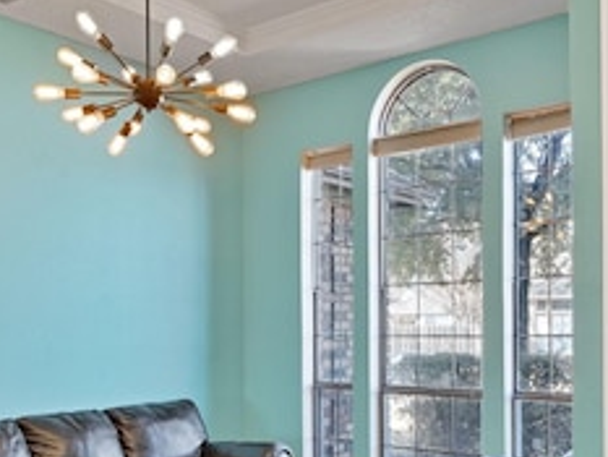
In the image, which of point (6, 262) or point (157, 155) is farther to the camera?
point (157, 155)

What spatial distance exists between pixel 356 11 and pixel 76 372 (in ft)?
8.97

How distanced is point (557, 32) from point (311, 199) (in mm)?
1982

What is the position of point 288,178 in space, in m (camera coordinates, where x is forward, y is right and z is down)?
(5.76, -0.11, -0.33)

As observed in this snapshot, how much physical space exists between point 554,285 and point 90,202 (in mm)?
2885

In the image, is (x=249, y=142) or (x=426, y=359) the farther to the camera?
(x=249, y=142)

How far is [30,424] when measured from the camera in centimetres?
432

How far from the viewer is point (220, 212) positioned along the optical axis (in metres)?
5.88

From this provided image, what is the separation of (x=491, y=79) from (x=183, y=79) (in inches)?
83.2

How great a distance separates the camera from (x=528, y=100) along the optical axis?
4.67 m

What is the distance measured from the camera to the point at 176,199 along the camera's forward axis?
5.58 meters

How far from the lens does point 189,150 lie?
574cm

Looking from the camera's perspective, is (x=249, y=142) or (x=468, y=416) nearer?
(x=468, y=416)

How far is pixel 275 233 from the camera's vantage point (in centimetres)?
578

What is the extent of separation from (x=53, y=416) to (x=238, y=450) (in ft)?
3.78

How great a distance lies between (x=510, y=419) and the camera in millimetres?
4542

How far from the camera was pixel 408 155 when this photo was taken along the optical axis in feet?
17.3

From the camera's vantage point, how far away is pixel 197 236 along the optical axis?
571 centimetres

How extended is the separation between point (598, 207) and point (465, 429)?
256 cm

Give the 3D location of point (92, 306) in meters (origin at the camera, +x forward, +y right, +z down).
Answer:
(4.94, -1.33, 0.52)

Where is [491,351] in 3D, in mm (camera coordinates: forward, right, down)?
(4623, 1138, 755)
